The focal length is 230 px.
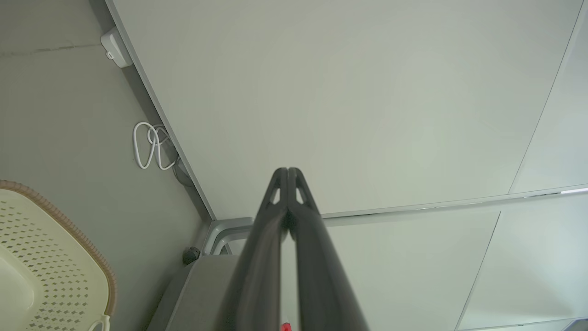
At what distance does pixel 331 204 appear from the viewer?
2.943 ft

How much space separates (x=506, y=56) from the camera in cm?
58.4

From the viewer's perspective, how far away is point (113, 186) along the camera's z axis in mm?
583

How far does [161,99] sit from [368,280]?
1.215m

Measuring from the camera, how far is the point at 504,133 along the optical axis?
703mm

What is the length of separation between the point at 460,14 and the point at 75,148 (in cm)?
98.5

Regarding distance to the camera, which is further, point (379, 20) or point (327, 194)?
point (327, 194)

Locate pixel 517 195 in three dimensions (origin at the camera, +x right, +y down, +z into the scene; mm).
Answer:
(863, 145, 826)

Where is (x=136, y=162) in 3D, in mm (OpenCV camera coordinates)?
(-477, 12, 672)

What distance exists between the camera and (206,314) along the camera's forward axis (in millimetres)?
544

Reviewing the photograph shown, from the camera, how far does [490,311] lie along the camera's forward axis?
1.237 meters

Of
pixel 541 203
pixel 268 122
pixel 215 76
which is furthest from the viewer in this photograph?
pixel 541 203

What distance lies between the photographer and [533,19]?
1.743 feet

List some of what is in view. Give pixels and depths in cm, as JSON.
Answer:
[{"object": "basket", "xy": [50, 257], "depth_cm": 35.3}]

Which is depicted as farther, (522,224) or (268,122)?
(522,224)

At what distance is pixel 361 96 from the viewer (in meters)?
0.664

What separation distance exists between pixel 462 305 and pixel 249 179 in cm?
140.5

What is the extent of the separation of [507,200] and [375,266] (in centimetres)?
61.0
